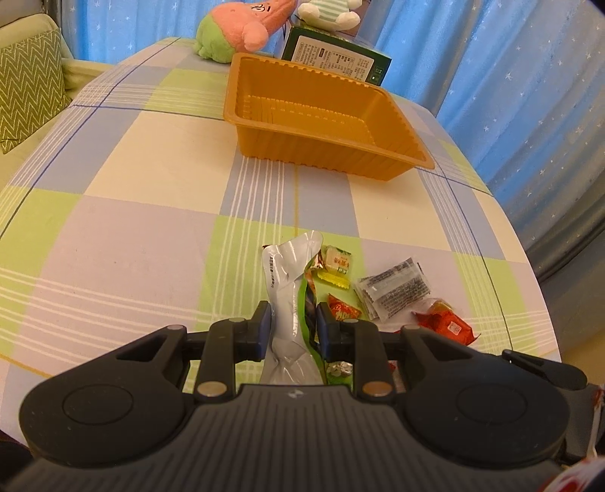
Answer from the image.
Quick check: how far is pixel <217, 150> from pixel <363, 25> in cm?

60.8

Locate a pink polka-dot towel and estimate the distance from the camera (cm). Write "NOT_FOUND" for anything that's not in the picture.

NOT_FOUND

